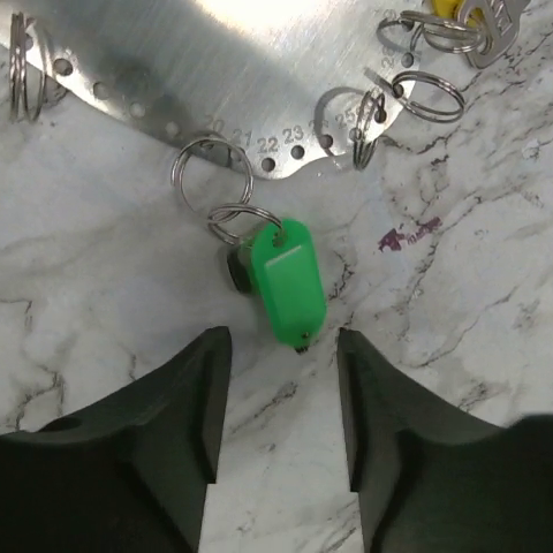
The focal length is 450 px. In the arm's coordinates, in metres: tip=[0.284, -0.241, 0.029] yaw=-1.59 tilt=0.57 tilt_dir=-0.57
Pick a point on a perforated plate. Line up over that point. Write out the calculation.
Perforated plate: at (269, 74)
Going straight down, the gripper lands at: (284, 339)
Error right in the image ≈ 0.000 m
Error up in the image ≈ 0.081 m
Image right, in the arm's axes = (cos(yaw), sin(yaw)) = (cos(-1.59), sin(-1.59)) = (-0.019, -1.000)
Image up, in the arm's axes = (-sin(yaw), cos(yaw)) = (1.000, -0.019)
Move = error right × image right + error up × image up = 0.000 × (-0.019, -1.000) + 0.081 × (1.000, -0.019) = (0.081, -0.002) m
New position = tip + move = (0.284, -0.241) + (0.081, -0.002) = (0.365, -0.243) m
Distance to move = √(0.081² + (-0.002)²) = 0.081 m
Already lined up (within 0.02 m)? 0.081 ≥ 0.02, so no
